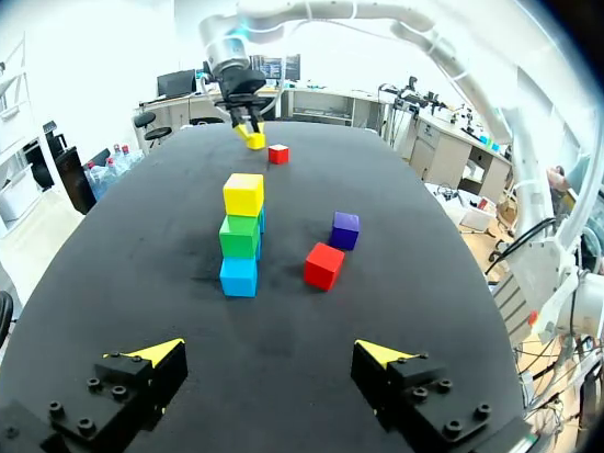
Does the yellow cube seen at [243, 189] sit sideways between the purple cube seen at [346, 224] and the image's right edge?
no
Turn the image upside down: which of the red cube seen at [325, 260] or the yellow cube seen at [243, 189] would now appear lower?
the yellow cube
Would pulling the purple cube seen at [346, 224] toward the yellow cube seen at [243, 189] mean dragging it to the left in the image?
yes
